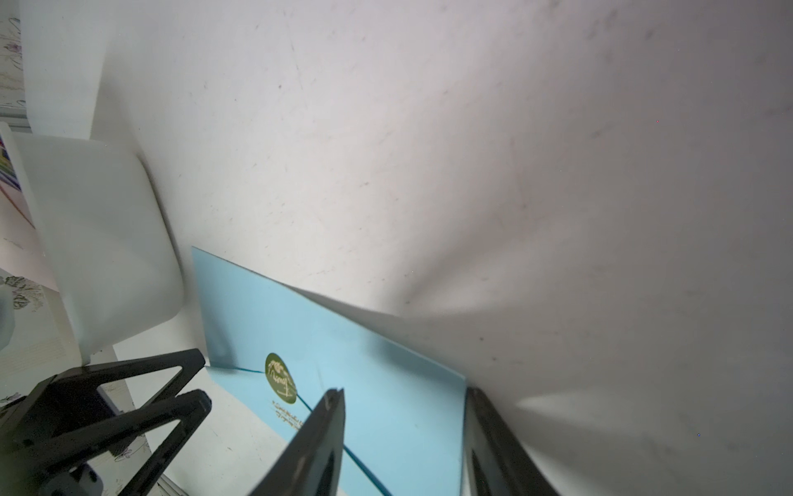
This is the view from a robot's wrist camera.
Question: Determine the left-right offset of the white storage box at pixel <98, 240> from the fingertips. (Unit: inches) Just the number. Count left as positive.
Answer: +8

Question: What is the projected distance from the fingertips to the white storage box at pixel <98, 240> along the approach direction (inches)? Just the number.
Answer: 4

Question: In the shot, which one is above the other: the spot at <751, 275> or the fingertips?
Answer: the spot at <751, 275>

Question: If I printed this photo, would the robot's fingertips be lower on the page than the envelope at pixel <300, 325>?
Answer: yes

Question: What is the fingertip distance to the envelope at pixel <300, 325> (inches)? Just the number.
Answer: 3

